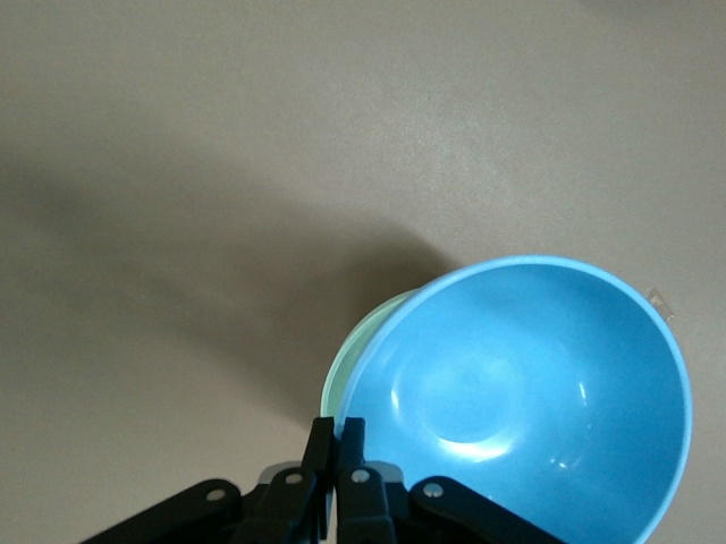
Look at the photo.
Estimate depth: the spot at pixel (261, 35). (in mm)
231 millimetres.
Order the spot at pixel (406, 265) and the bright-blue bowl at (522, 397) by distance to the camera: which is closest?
The bright-blue bowl at (522, 397).
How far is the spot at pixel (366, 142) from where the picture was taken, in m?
0.248 metres.
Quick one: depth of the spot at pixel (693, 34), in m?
0.252 metres.
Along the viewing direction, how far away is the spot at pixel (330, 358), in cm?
27.6 centimetres.
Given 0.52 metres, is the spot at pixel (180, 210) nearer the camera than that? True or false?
True.
